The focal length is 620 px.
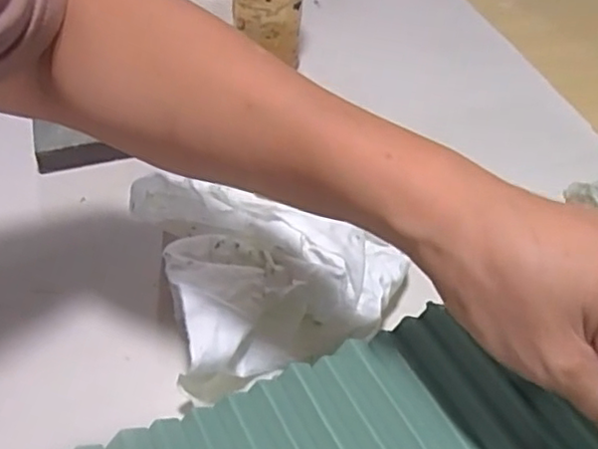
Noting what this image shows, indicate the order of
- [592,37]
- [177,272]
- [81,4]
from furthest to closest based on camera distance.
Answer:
[592,37], [177,272], [81,4]

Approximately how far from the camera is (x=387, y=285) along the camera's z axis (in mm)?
409

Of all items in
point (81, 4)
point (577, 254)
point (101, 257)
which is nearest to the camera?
point (577, 254)

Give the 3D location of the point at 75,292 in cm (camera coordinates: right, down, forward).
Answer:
(-16.4, 5.0, 44.9)

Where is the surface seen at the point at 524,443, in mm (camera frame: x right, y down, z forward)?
(94, 91, 262)

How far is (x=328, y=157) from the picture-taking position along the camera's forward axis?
0.246 m

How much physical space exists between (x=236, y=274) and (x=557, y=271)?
226 mm

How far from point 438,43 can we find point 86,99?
0.512m

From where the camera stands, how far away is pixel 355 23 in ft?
2.473

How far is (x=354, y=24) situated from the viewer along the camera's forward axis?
2.469 ft

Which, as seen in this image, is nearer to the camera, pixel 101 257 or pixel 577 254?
pixel 577 254

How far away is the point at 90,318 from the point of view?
0.434m

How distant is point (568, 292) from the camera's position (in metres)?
0.196

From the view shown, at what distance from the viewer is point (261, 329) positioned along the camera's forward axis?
0.389m

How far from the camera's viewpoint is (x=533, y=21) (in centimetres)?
76.1

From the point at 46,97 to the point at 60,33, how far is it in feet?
0.128

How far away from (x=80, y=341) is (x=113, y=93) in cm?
21.1

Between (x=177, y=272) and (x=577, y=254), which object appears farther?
(x=177, y=272)

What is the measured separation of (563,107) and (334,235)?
13.88 inches

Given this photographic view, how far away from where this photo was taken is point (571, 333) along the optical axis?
199mm

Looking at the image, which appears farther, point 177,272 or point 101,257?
point 101,257

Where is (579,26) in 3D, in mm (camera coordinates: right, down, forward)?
(326, -231, 749)

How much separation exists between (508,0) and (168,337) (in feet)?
2.025
